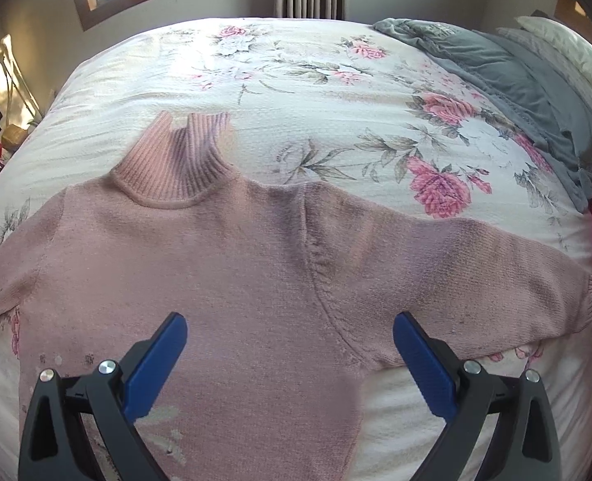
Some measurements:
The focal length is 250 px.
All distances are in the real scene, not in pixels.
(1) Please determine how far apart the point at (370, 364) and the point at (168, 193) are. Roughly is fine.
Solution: About 278 millimeters.
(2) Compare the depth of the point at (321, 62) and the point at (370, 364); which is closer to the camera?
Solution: The point at (370, 364).
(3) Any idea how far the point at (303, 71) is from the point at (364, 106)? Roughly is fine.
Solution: About 166 millimeters.
